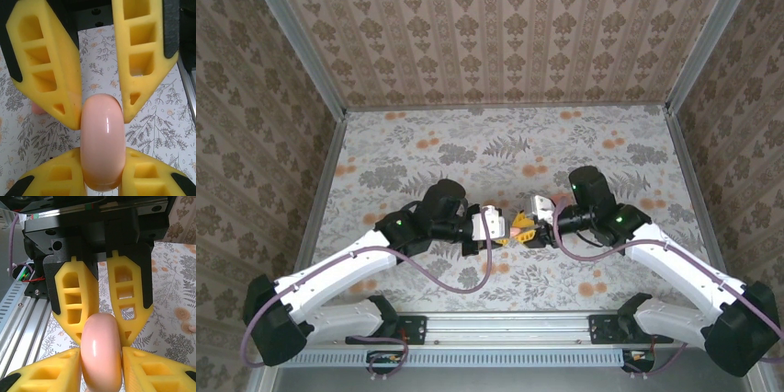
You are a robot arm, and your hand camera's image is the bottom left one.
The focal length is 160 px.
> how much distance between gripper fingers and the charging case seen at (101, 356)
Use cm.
1.6 cm
